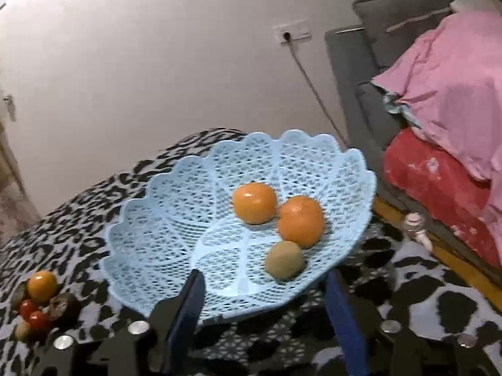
(1) In a selfie-style mirrored version of this photo, is the pink cloth at (475, 80) on the right side?
Solution: no
(2) If the camera had to face the pink cloth at (475, 80) squarely, which way would it rotate, right or left?
Solution: right
